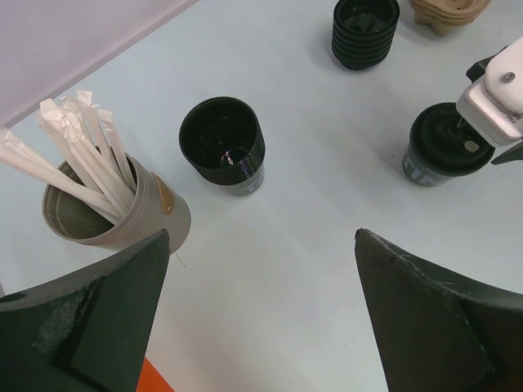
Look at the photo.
How far must the fingertips go to be at the lidless black cup at (222, 143)?
[A] 2.6 inches
[B] 11.4 inches
[C] 5.4 inches
B

